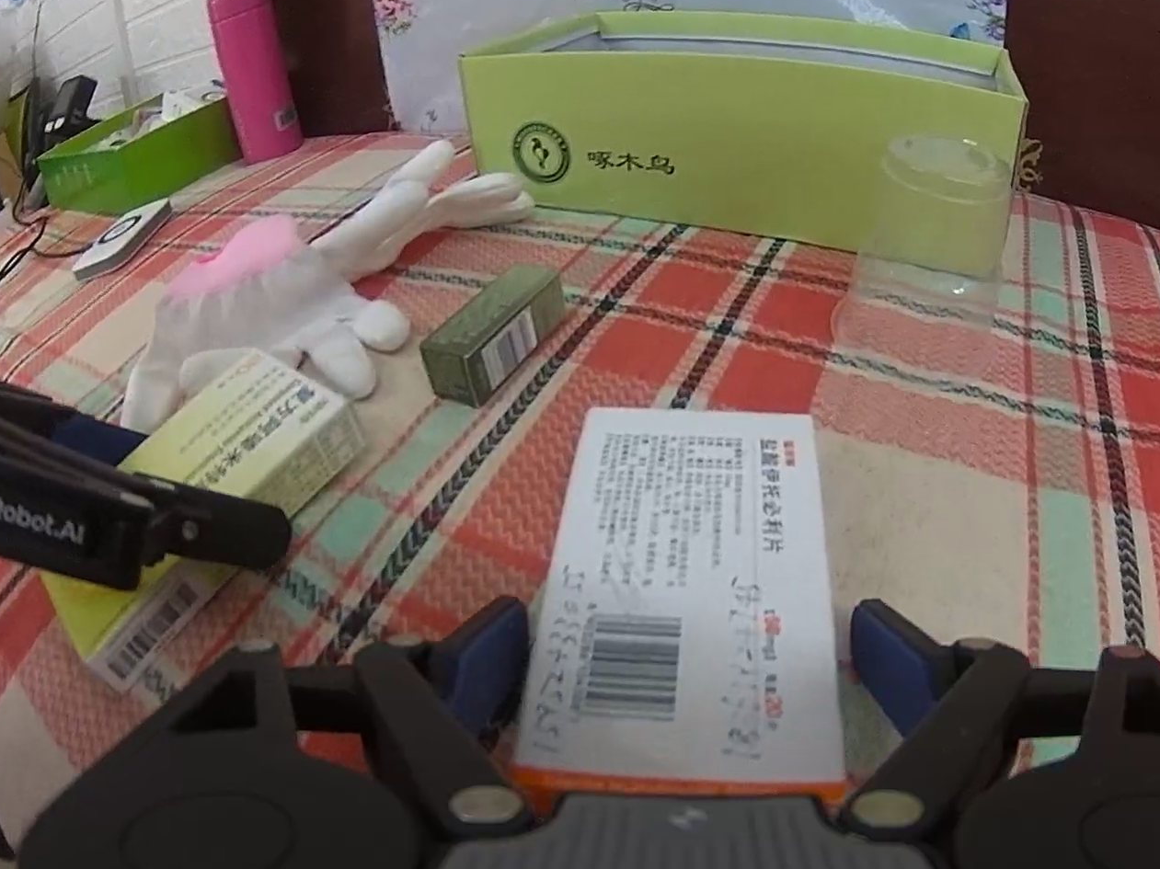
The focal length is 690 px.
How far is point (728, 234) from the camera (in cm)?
32.5
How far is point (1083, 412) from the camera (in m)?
0.23
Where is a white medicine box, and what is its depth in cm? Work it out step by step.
Pixel: (693, 572)
Opposite edges: (541, 597), (830, 605)
Apparent size = sqrt((830 - 541)**2 + (605 - 597)**2) = 289 px
Physical size ~ 6.0 cm
Depth = focal length * physical size / apparent size = 690 * 6.0 / 289 = 14.3 cm
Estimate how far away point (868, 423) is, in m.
0.23
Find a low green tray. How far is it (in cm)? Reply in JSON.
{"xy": [132, 151], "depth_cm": 42.5}
